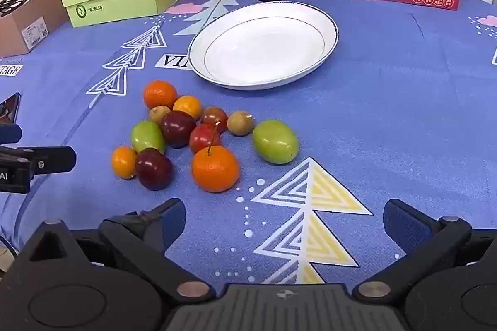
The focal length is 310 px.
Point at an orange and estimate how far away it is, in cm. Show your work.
Location: (215, 168)
Edges: (204, 148), (225, 190)
Size in the image = √((225 - 204)² + (190 - 148)²) = 47 px
True size ≈ 4.0 cm
Depth = focal length · true size / size in the image = 310 · 4.0 / 47 = 26.4 cm
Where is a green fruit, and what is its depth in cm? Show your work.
Location: (275, 141)
Edges: (257, 124), (292, 159)
Size in the image = √((292 - 257)² + (159 - 124)²) = 49 px
True size ≈ 4.4 cm
Depth = focal length · true size / size in the image = 310 · 4.4 / 49 = 27.8 cm
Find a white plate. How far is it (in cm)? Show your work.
Location: (259, 46)
Edges: (189, 64), (336, 27)
Size in the image = √((336 - 189)² + (64 - 27)²) = 152 px
True size ≈ 19.7 cm
Depth = focal length · true size / size in the image = 310 · 19.7 / 152 = 40.2 cm
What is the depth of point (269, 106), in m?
0.337
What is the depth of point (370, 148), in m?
0.279
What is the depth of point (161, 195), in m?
0.259
